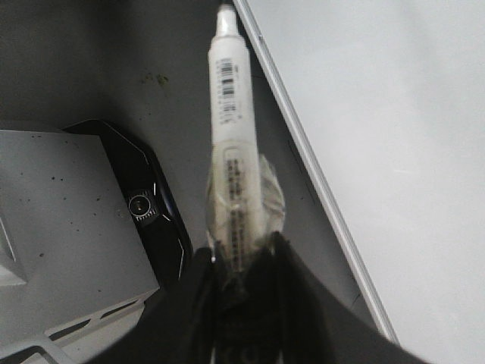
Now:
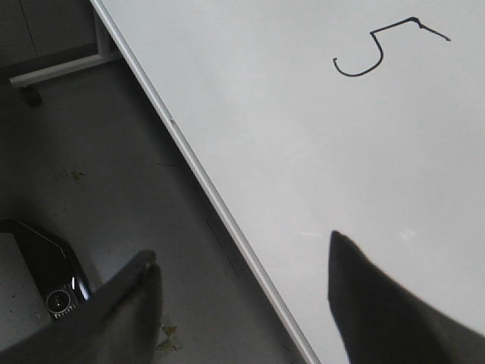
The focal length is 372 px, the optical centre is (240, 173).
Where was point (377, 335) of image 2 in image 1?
on the gripper
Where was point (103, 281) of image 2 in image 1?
[183, 191]
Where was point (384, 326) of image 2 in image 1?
on the gripper
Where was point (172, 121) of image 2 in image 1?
[260, 39]
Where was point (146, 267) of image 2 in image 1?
on the gripper
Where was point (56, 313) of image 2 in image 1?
[137, 216]
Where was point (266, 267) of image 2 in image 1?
[353, 233]
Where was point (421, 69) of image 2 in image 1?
out of view
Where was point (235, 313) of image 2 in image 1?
[306, 238]
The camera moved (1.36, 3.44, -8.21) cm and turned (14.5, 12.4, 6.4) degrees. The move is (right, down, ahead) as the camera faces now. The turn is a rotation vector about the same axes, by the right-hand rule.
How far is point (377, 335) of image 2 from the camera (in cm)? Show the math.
In image 1: it moves with the camera, so can't triangulate
Depth by eye: about 8.1 cm
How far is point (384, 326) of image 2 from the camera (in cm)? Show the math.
In image 1: it moves with the camera, so can't triangulate
Depth by eye: about 7.7 cm
